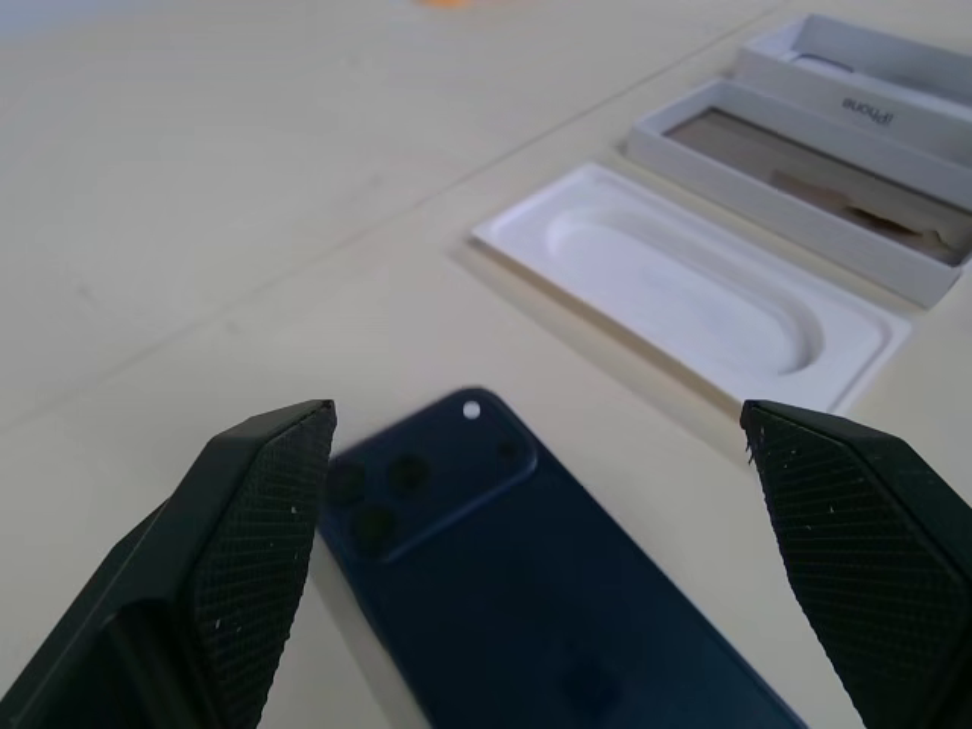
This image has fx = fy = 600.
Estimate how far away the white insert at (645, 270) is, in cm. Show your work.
True size ≈ 17.3 cm
Edges: (516, 206), (866, 382)
Apparent size = √((866 - 516)² + (382 - 206)²) = 392 px
Depth = focal length · true size / apparent size = 600 · 17.3 / 392 = 26.5 cm
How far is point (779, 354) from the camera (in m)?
0.243
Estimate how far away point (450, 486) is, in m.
0.197
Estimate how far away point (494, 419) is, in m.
0.213
